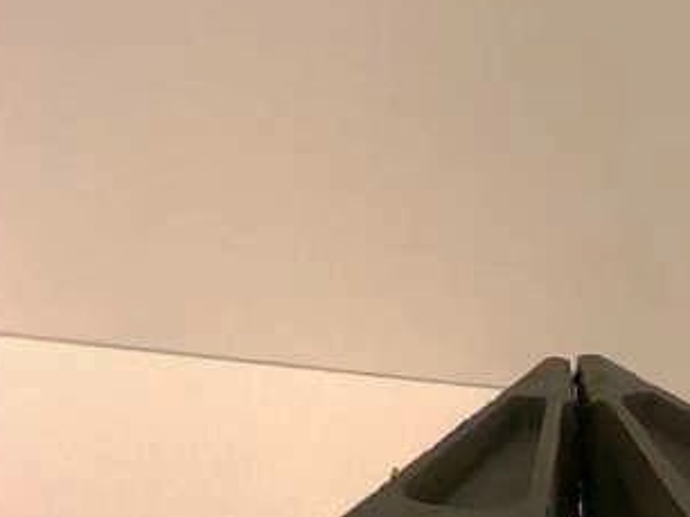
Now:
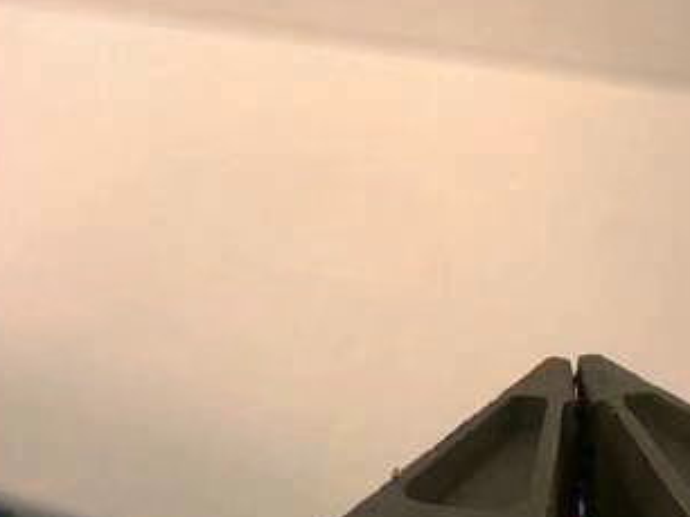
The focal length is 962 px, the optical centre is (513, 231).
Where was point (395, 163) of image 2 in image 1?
[274, 479]
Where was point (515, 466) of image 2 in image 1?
on the gripper
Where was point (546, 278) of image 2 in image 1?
out of view
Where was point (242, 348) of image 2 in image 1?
out of view
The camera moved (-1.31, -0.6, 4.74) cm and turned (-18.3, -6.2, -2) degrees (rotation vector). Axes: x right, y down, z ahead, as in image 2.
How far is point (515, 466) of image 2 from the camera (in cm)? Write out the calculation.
Same point in image 1: it moves with the camera, so can't triangulate
Depth ≈ 9.9 cm
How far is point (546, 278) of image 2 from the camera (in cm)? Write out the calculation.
Same point in image 1: out of view, so can't triangulate
Depth ≈ 57.1 cm
